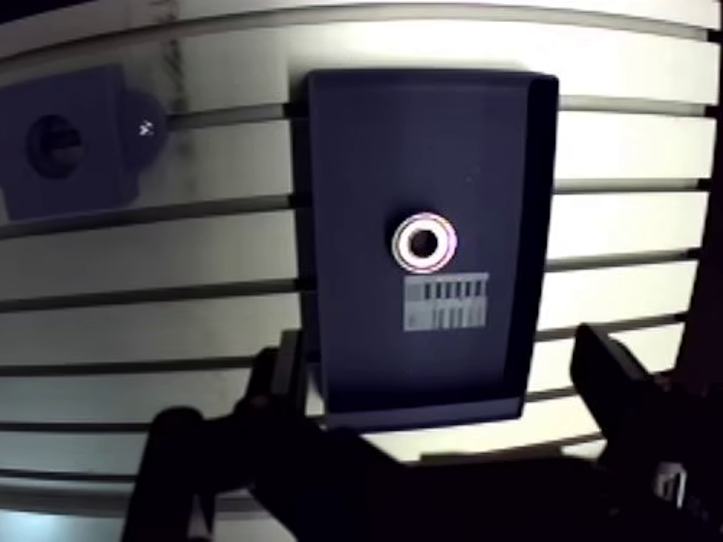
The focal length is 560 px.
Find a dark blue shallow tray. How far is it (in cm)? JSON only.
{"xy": [357, 143], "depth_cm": 28.4}
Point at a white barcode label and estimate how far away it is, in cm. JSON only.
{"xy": [456, 303], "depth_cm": 32.3}
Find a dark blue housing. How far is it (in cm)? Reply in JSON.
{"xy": [62, 141], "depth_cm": 27.2}
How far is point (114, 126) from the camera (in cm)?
25.2
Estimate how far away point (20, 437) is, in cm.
35.7
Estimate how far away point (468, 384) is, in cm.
34.7
